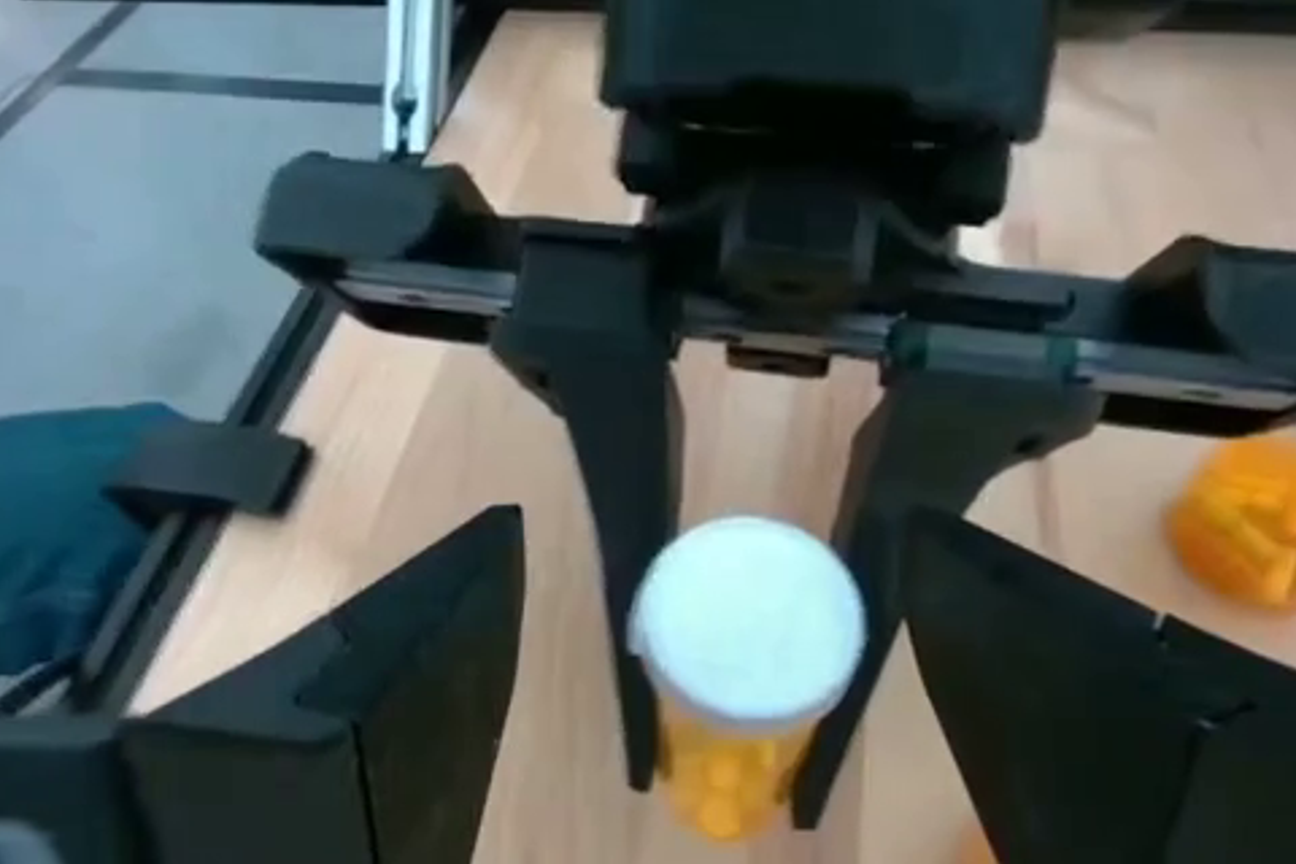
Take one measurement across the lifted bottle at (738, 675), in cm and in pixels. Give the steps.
Real size ≈ 2.4 cm
Edge pixels: (631, 622), (822, 717)
Size in the image = √((822 - 631)² + (717 - 622)²) = 213 px
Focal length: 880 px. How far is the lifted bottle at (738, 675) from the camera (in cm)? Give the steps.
Distance = focal length × real size / size in the image = 880 × 2.4 / 213 = 9.9 cm
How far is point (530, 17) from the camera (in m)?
0.410
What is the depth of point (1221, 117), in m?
0.324
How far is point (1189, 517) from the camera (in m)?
0.218
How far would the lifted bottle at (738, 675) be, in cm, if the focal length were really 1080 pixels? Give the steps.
Distance = focal length × real size / size in the image = 1080 × 2.4 / 213 = 12.2 cm
